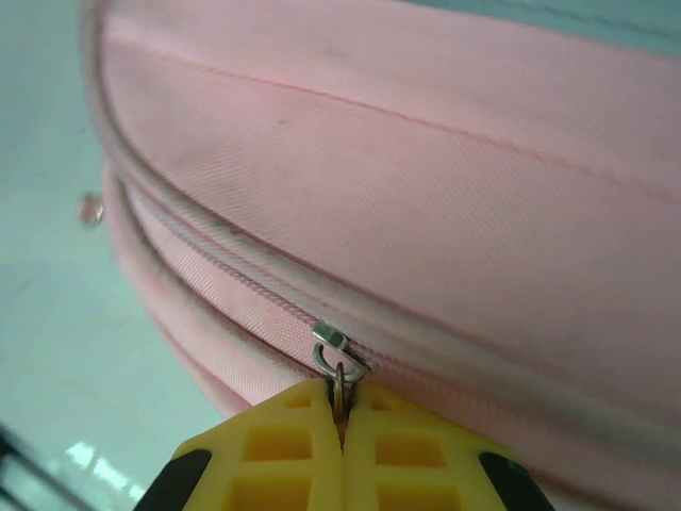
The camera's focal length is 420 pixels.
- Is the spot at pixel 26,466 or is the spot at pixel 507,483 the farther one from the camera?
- The spot at pixel 26,466
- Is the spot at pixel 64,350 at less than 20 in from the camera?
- Yes
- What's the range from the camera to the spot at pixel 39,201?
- 11.0 in
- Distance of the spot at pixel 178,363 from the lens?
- 9.6 in
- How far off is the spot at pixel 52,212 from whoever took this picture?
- 10.8 in
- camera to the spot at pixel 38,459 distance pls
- 10.9 in
